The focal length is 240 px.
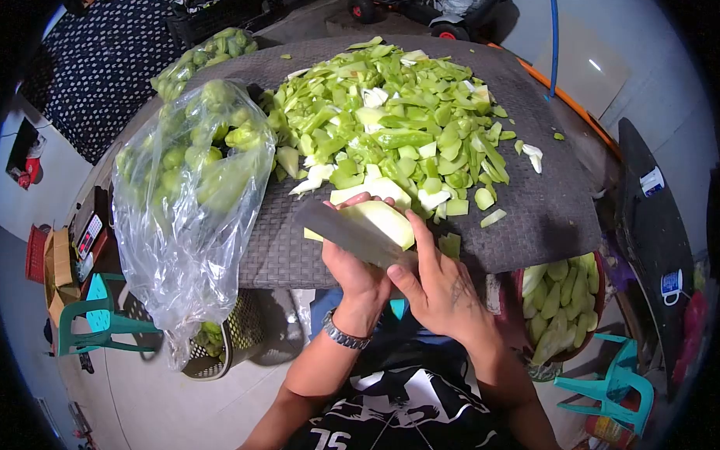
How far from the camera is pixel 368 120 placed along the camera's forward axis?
42.5cm

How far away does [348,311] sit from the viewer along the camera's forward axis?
0.279 metres

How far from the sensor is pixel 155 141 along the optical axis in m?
0.293

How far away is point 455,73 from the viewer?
1.533 feet

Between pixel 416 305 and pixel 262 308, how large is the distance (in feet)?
3.165

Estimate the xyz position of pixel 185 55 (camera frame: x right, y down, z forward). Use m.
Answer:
(-0.873, -0.846, 0.727)

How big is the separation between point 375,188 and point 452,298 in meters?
0.205

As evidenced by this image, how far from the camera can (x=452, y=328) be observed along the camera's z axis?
252 millimetres

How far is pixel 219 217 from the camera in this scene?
346mm

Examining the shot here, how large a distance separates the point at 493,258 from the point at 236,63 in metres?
0.879

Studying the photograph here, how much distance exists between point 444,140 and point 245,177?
0.347 m

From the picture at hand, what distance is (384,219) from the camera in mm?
291

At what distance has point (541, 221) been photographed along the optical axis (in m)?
0.381

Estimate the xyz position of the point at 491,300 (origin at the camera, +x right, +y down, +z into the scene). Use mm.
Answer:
(429, 247, 669)

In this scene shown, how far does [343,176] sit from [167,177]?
0.358 meters

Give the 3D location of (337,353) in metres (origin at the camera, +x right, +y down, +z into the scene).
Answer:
(-0.030, 0.169, 0.284)

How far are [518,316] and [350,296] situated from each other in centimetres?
50.6

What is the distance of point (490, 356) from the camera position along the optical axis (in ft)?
0.805

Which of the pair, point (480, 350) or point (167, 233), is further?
point (167, 233)
